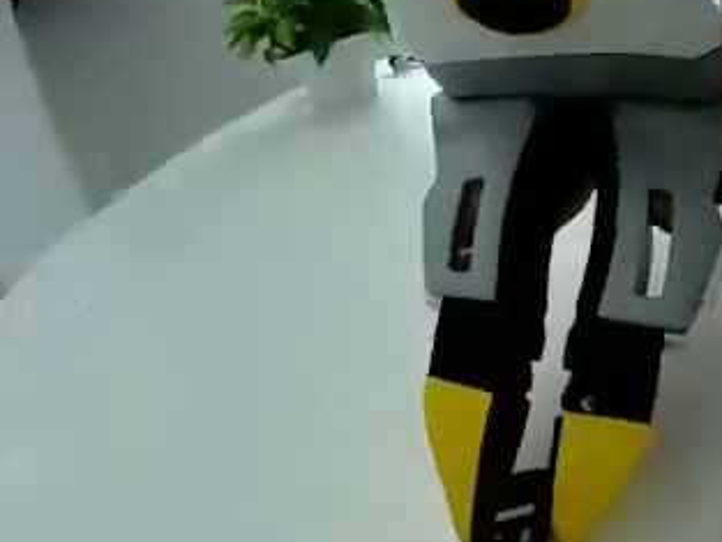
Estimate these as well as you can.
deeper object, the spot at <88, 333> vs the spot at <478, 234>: The spot at <88, 333>.
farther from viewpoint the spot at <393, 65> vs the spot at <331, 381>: The spot at <393, 65>.
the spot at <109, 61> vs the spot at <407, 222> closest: The spot at <407, 222>.
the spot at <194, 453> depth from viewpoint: 21.4 cm.
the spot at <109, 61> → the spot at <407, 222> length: 325.2 cm.
